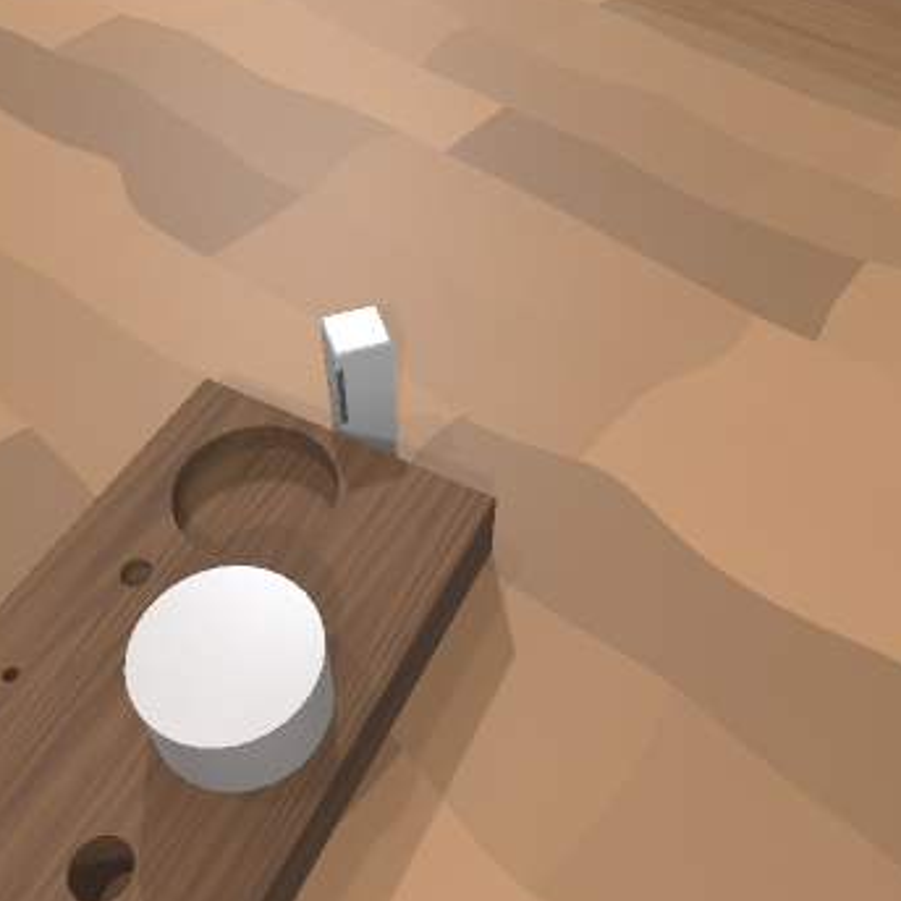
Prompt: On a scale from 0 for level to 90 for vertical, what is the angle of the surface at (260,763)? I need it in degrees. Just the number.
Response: 90

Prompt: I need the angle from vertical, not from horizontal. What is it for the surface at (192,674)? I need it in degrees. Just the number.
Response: 90

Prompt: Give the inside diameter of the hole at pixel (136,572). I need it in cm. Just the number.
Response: 0.9

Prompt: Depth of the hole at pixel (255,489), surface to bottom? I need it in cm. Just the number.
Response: 1.1

